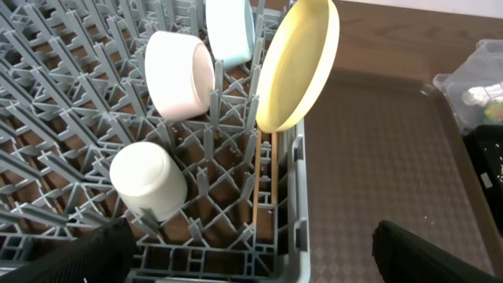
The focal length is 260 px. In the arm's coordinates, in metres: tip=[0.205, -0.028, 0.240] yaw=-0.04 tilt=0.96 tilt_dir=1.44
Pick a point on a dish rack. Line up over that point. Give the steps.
Dish rack: pixel (203, 244)
Where the gripper would land: (222, 264)
Error right in the picture ≈ -0.026 m
Error up in the picture ≈ 0.022 m
Picture right, in the arm's axes = (cos(yaw), sin(yaw)) = (cos(-0.04), sin(-0.04)) = (0.999, -0.040)
Picture up, in the arm's axes = (-sin(yaw), cos(yaw)) = (0.040, 0.999)
Move = error right × picture right + error up × picture up = -0.026 × (0.999, -0.040) + 0.022 × (0.040, 0.999) = (-0.025, 0.023) m
Target = tip + move = (0.205, -0.028) + (-0.025, 0.023) = (0.180, -0.005) m
Distance to move = √((-0.025)² + 0.023²) = 0.034 m
Lined up already (within 0.02 m)? 0.034 ≥ 0.02, so no
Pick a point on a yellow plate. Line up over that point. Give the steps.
Yellow plate: pixel (302, 48)
Where the gripper would land: (222, 264)
Error right in the picture ≈ 0.085 m
Error up in the picture ≈ 0.261 m
Picture right, in the arm's axes = (cos(yaw), sin(yaw)) = (cos(-0.04), sin(-0.04)) = (0.999, -0.040)
Picture up, in the arm's axes = (-sin(yaw), cos(yaw)) = (0.040, 0.999)
Move = error right × picture right + error up × picture up = 0.085 × (0.999, -0.040) + 0.261 × (0.040, 0.999) = (0.095, 0.257) m
Target = tip + move = (0.205, -0.028) + (0.095, 0.257) = (0.300, 0.229) m
Distance to move = √(0.095² + 0.257²) = 0.274 m
Lined up already (within 0.02 m)? 0.274 ≥ 0.02, so no
